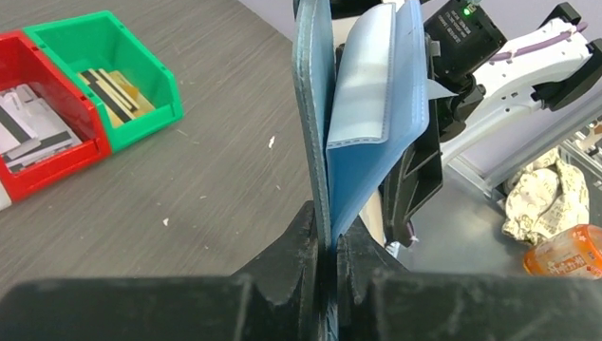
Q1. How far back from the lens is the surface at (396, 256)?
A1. Somewhere near 69.6 centimeters.

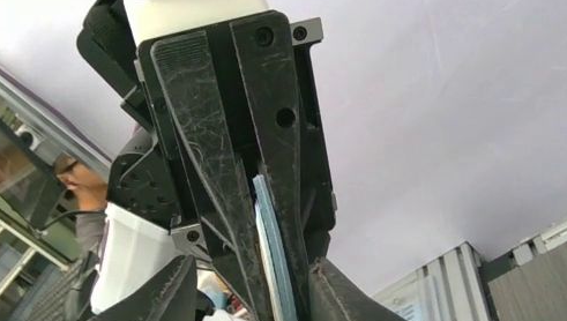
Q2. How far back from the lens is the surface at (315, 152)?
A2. Somewhere near 22.0 centimeters.

